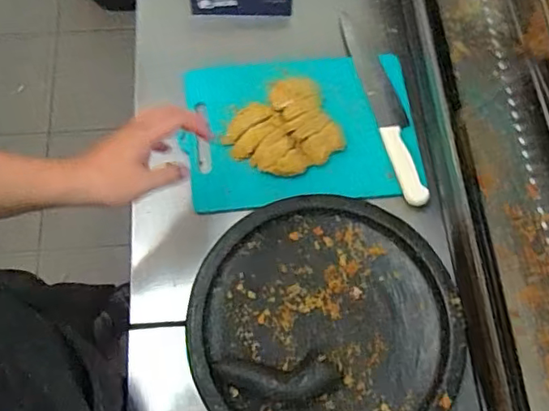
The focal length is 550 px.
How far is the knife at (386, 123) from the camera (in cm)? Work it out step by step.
Opposite edges: (349, 20), (421, 208)
Physical size parallel to the image plane ≈ 32.3 cm
Size in the image = √((421 − 349)² + (208 − 20)²) = 201 px
Distance from the camera = focal length × physical size ÷ size in the image = 550 × 32.3 ÷ 201 = 88.4 cm
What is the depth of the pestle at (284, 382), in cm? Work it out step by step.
Opposite edges: (217, 380), (341, 372)
Physical size parallel to the image plane ≈ 15.3 cm
Size in the image = √((341 − 217)² + (380 − 372)²) = 124 px
Distance from the camera = focal length × physical size ÷ size in the image = 550 × 15.3 ÷ 124 = 67.9 cm
